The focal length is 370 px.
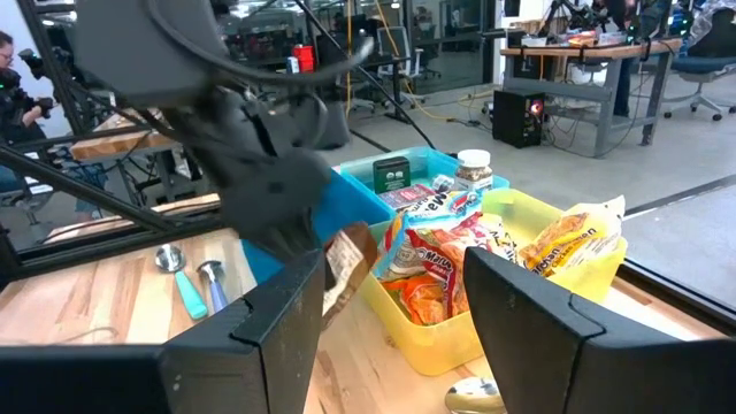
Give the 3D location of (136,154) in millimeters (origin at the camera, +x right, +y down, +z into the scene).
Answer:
(-905, -197, 1469)

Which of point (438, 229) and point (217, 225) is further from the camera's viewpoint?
point (217, 225)

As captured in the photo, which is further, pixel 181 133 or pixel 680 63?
pixel 680 63

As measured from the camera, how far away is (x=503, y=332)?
0.274 ft

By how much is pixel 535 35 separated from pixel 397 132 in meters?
1.600

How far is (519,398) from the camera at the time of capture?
0.256 feet

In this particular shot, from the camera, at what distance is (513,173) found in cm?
287.5

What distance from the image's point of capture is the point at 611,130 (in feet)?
10.641

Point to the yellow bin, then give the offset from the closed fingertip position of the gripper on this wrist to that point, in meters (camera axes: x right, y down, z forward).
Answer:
(439,345), offset (0.052, 0.100, 0.204)

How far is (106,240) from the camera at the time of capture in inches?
23.90

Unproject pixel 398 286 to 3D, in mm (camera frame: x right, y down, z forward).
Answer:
(36, 88, 403)

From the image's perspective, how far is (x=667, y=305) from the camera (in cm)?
38.4

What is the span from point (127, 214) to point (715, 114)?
190.58 inches

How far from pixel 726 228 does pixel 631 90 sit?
6.341 feet

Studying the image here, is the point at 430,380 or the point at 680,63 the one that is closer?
the point at 430,380

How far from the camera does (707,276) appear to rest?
162.4 centimetres

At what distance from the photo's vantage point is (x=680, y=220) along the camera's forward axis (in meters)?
2.045

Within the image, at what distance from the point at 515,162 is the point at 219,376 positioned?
329.7 cm
